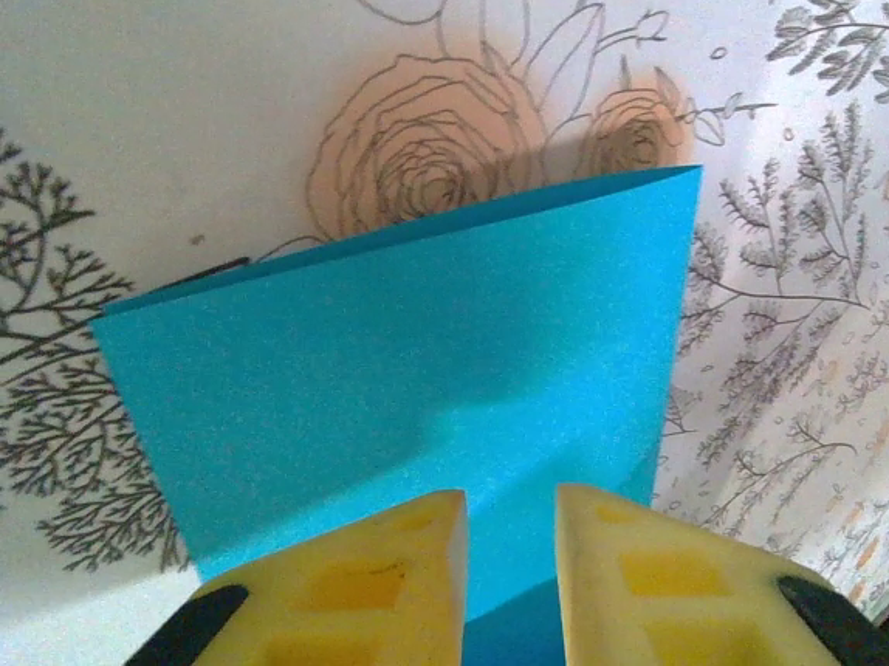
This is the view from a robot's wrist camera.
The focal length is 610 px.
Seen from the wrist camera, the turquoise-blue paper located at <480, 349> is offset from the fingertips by 0.5 centimeters to the left.
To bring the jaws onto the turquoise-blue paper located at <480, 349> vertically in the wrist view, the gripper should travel 2.0 centimeters up.
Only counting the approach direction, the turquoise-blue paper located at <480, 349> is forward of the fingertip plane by 1.7 centimeters.
